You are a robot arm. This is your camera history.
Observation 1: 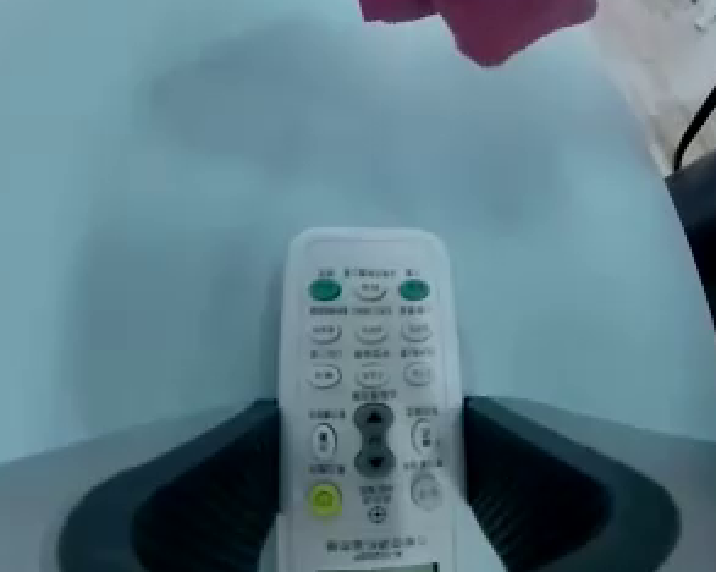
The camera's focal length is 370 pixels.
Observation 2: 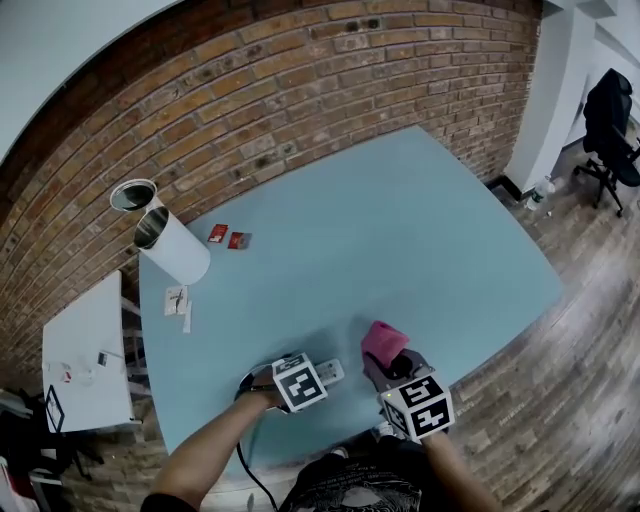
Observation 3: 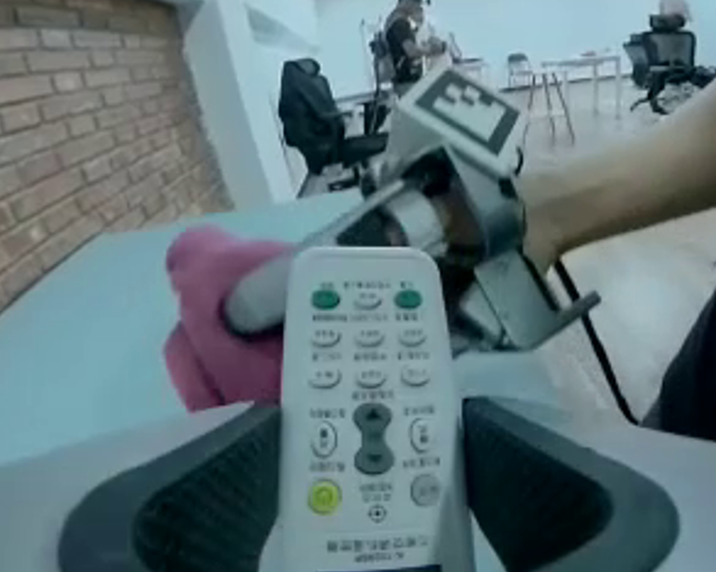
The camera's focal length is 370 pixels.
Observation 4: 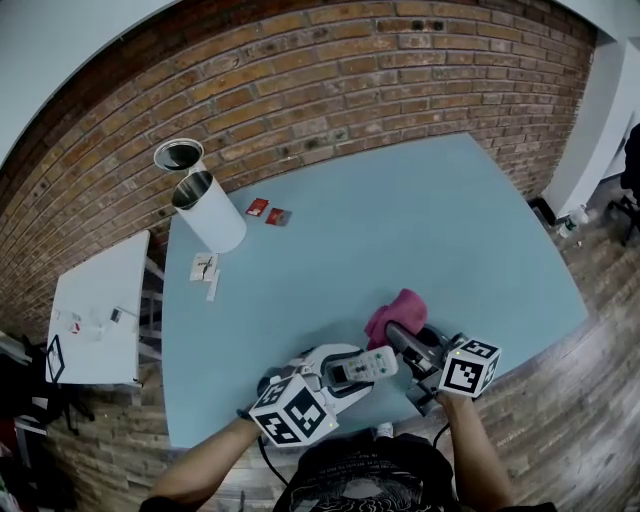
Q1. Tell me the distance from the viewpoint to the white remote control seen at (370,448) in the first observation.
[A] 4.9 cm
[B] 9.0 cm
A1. B

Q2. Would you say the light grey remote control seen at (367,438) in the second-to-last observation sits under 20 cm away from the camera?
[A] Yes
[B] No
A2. A

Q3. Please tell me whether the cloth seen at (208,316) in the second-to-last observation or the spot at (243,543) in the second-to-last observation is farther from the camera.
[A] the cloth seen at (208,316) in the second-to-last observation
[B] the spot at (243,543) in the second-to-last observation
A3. A

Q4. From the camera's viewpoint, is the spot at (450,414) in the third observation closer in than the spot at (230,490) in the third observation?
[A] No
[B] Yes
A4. A

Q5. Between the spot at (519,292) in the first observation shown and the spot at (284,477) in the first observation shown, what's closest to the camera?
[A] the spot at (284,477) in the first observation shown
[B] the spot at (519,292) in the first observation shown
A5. A

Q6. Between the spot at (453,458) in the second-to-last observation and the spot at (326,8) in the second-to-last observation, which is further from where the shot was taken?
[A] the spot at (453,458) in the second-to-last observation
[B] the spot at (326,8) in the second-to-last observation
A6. B

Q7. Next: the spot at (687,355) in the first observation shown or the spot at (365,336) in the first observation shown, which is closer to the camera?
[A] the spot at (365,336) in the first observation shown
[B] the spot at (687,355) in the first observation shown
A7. A

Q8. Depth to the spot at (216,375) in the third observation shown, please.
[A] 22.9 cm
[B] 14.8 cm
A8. B

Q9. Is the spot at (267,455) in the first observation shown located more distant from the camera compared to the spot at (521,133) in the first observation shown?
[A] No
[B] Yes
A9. A

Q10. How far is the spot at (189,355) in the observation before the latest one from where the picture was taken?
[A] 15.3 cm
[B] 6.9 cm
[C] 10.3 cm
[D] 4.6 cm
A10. A

